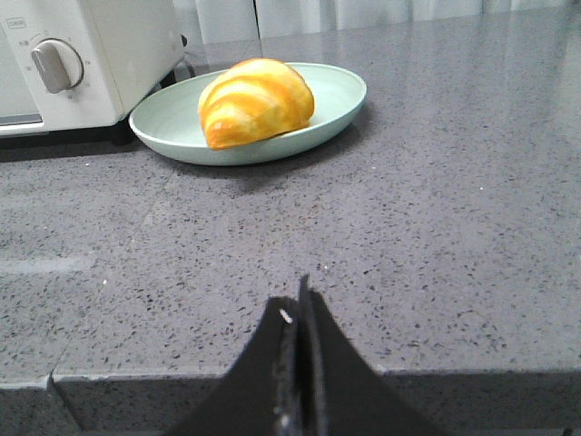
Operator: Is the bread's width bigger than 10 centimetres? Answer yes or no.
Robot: no
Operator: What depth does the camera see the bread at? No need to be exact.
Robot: 28 centimetres
